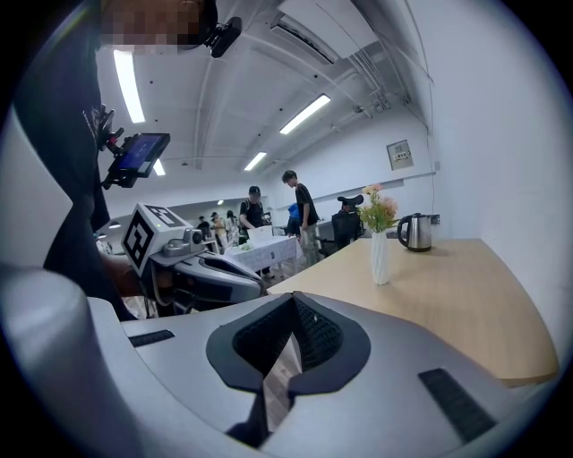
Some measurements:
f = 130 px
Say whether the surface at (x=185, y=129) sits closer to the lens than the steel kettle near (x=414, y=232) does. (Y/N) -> N
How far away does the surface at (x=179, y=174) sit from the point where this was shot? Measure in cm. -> Around 375.5 cm
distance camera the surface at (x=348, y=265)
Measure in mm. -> Around 710 mm
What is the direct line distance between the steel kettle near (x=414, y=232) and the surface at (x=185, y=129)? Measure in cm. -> Around 430.3 cm
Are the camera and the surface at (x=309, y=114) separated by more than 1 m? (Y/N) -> Y
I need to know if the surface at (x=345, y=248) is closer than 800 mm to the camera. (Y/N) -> N
